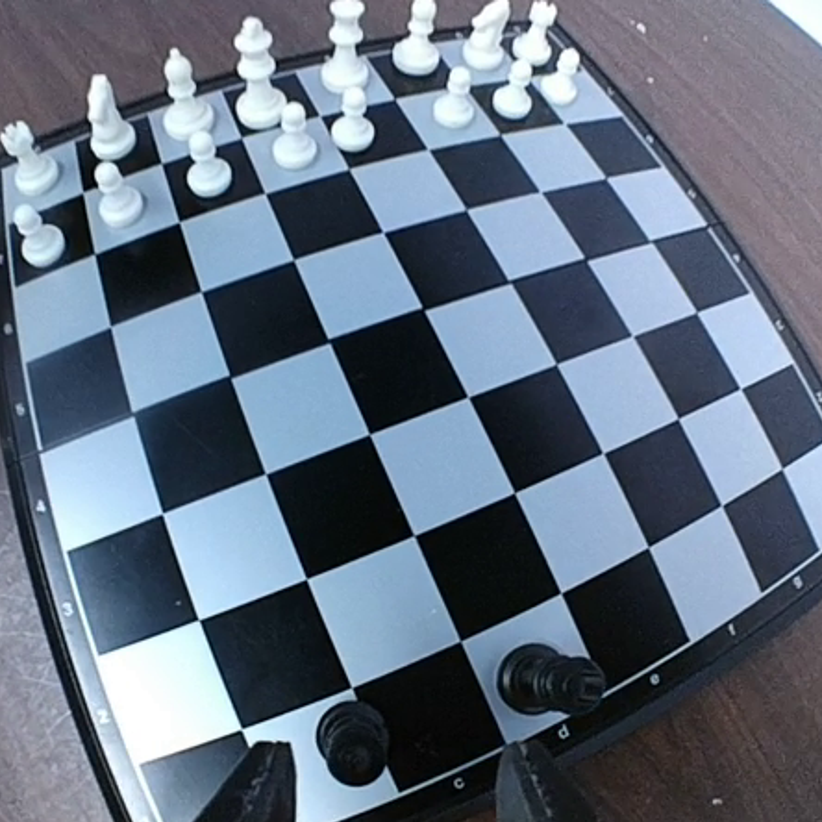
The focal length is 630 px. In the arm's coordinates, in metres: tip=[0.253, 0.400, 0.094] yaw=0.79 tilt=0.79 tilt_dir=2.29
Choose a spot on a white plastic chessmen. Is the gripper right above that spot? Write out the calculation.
White plastic chessmen: at (189, 115)
Going straight down, the gripper lands at: (386, 754)
Gap right in the image ≈ -0.070 m
Gap up in the image ≈ 0.206 m
Image right, in the arm's axes = (cos(yaw), sin(yaw)) = (cos(0.79), sin(0.79)) = (0.704, 0.710)
Image up, in the arm's axes = (-sin(yaw), cos(yaw)) = (-0.710, 0.704)
Move = gap right * image right + gap up * image up = -0.070 * (0.704, 0.710) + 0.206 * (-0.710, 0.704) = (-0.196, 0.095) m
Goal = tip + move = (0.253, 0.400) + (-0.196, 0.095) = (0.057, 0.495) m
Distance to move = sqrt((-0.196)^2 + 0.095^2) = 0.218 m
Lined up (within 0.02 m)? 0.218 >= 0.02, so no
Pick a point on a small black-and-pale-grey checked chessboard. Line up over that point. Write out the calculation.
Small black-and-pale-grey checked chessboard: at (428, 402)
Going straight down, the gripper lands at: (386, 754)
Gap right in the image ≈ 0.015 m
Gap up in the image ≈ 0.095 m
Image right, in the arm's axes = (cos(yaw), sin(yaw)) = (cos(0.79), sin(0.79)) = (0.704, 0.710)
Image up, in the arm's axes = (-sin(yaw), cos(yaw)) = (-0.710, 0.704)
Move = gap right * image right + gap up * image up = 0.015 * (0.704, 0.710) + 0.095 * (-0.710, 0.704) = (-0.057, 0.078) m
Goal = tip + move = (0.253, 0.400) + (-0.057, 0.078) = (0.196, 0.478) m
Distance to move = sqrt((-0.057)^2 + 0.078^2) = 0.097 m
Lined up already (within 0.02 m)? 0.097 >= 0.02, so no
